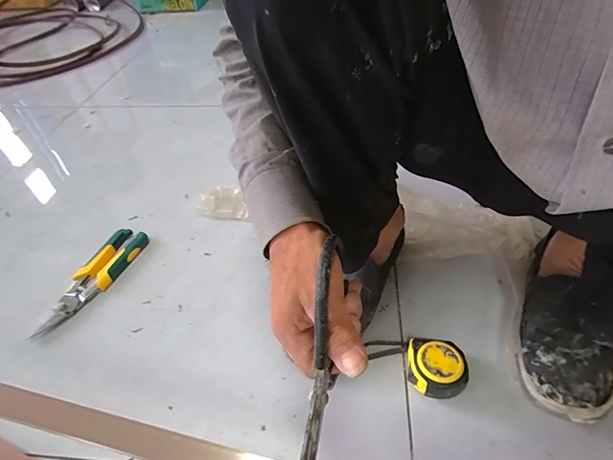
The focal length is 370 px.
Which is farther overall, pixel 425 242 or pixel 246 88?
pixel 425 242

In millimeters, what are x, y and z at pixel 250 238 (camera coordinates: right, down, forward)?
(-94, 13, 625)

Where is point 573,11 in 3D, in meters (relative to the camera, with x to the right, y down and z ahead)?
(0.126, -0.103, 0.175)

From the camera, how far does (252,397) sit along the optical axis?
44.0 centimetres

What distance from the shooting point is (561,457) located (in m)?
0.376

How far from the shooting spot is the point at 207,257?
60.2 cm

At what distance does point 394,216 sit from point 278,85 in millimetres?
276

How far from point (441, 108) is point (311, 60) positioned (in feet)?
0.433

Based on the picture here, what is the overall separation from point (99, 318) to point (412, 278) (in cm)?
45.0

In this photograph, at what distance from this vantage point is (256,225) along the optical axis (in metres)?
0.319

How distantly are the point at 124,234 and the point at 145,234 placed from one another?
0.119ft

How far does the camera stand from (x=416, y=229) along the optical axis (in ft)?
1.901

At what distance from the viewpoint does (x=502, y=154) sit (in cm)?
23.5

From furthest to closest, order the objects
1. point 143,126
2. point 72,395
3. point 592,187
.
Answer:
1. point 143,126
2. point 72,395
3. point 592,187

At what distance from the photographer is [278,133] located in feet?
1.093

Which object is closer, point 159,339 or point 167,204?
point 159,339

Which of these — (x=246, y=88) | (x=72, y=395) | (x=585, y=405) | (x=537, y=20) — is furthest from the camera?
(x=72, y=395)

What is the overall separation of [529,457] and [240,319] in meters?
0.366

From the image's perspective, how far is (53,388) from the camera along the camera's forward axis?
456mm

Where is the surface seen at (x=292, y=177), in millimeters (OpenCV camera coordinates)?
(-11, -44, 315)

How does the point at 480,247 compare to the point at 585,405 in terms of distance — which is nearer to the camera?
the point at 585,405

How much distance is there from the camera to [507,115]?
203 millimetres

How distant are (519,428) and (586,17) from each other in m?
0.400
